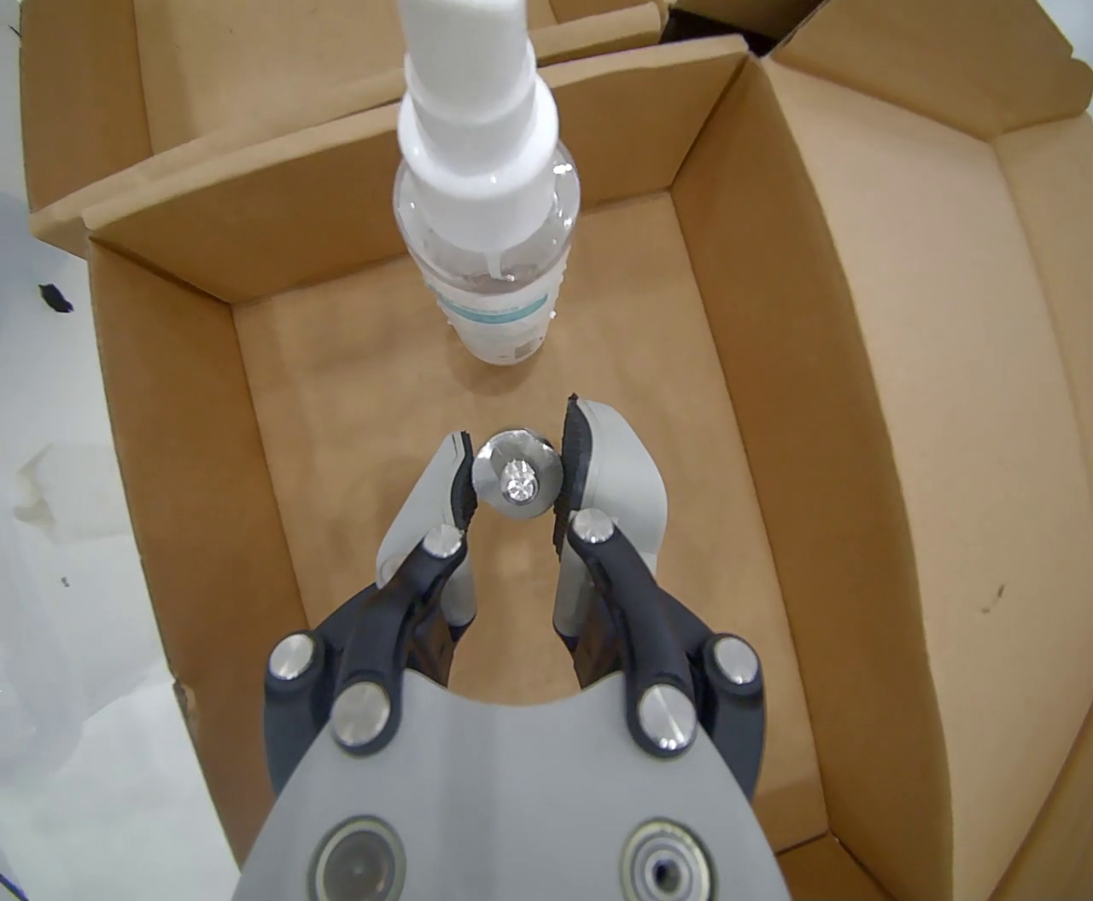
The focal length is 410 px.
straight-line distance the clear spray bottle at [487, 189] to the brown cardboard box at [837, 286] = 4 inches
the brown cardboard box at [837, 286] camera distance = 5 inches
